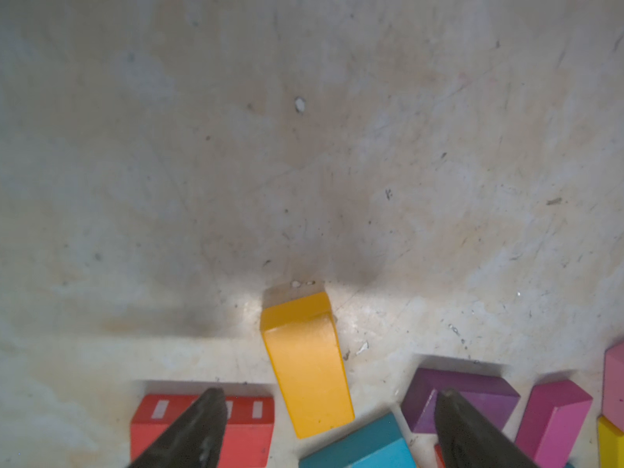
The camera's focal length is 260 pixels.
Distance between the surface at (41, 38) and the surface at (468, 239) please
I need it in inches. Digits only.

6.2

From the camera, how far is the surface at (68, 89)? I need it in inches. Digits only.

3.2

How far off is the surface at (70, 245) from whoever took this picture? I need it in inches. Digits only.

3.7

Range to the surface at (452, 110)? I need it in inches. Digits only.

3.8

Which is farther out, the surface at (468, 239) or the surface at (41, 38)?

surface at (468, 239)

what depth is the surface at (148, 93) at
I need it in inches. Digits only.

3.3

